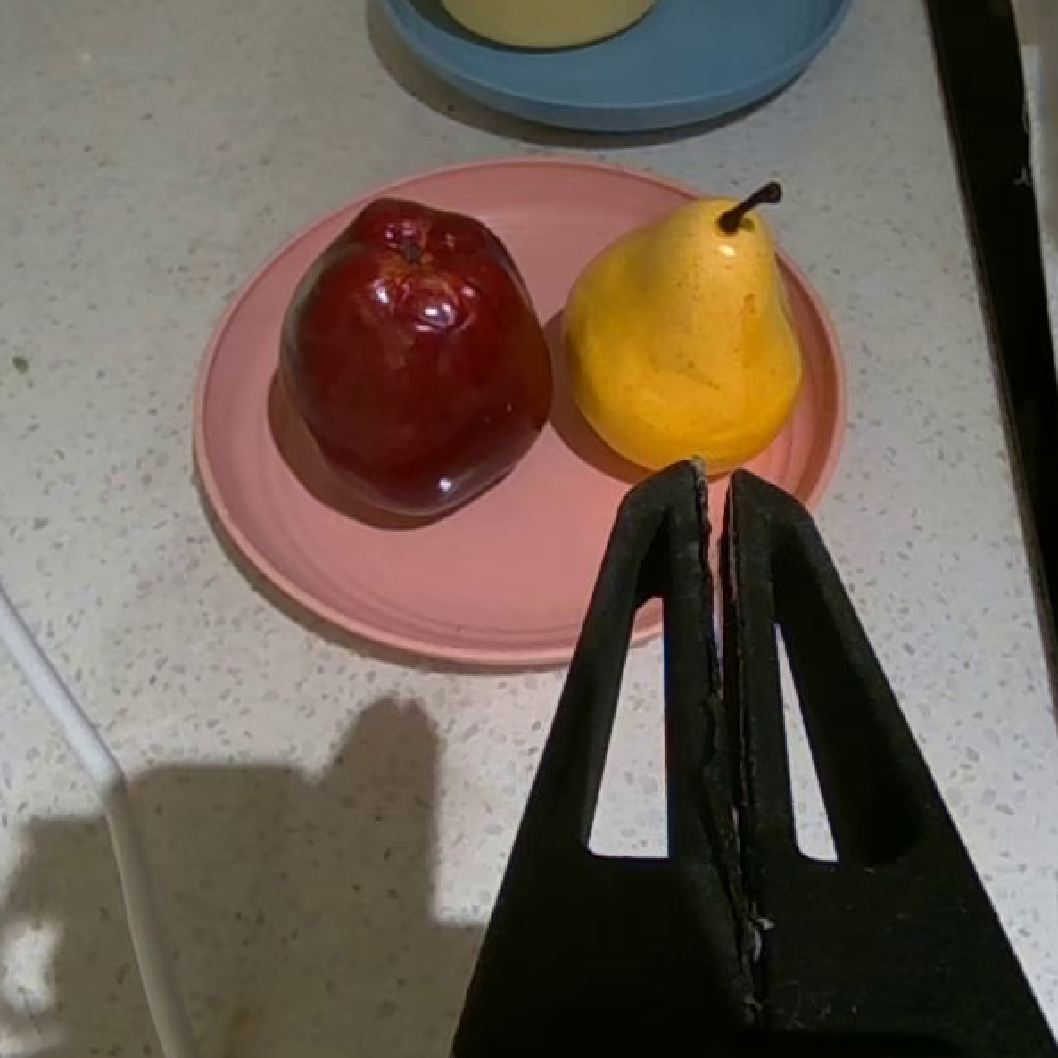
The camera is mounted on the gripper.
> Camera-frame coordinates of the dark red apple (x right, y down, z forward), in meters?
(-0.041, -0.055, 0.278)
